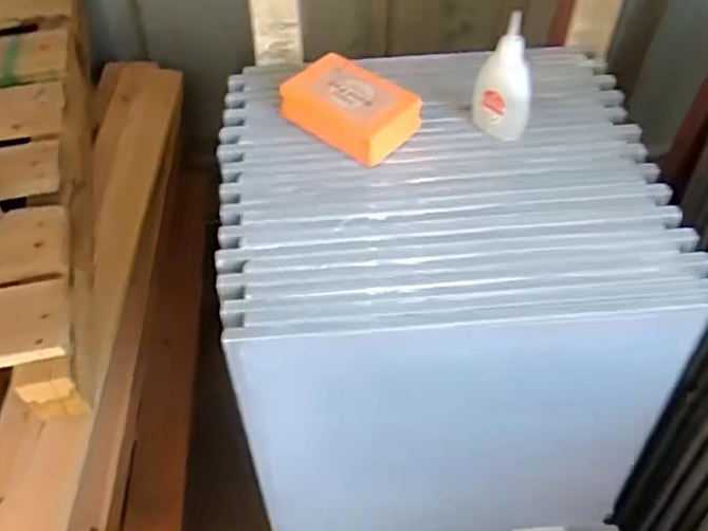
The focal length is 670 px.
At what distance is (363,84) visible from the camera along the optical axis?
50.7cm

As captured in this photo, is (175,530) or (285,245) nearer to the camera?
(285,245)

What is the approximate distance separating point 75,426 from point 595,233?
50.9 cm

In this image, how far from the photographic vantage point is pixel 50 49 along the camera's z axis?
0.822 meters

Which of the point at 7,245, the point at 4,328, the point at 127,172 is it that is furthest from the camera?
the point at 127,172

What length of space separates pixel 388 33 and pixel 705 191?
1.946 ft

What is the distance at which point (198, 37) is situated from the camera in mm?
1148

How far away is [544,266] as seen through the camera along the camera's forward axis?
0.441m

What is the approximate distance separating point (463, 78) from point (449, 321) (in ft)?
0.802

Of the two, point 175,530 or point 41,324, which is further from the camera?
point 175,530

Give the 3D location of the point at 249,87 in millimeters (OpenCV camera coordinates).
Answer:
(-87, -147, 551)

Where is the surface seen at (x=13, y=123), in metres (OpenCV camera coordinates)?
(-0.385, -0.161, 0.754)

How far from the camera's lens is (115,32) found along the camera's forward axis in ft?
3.602

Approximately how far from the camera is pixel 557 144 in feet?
1.673

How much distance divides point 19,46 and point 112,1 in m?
0.283

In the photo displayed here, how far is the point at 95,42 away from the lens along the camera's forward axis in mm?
1106

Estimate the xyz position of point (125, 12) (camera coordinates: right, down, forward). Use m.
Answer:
(-0.369, -0.409, 1.075)

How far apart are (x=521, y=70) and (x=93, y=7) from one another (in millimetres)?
852

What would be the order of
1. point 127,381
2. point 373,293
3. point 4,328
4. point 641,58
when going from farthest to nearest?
point 641,58 > point 127,381 > point 4,328 > point 373,293

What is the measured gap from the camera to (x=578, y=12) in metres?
0.562

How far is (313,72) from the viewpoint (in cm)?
51.4

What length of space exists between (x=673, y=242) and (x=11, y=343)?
54.4cm

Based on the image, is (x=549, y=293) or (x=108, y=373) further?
(x=108, y=373)
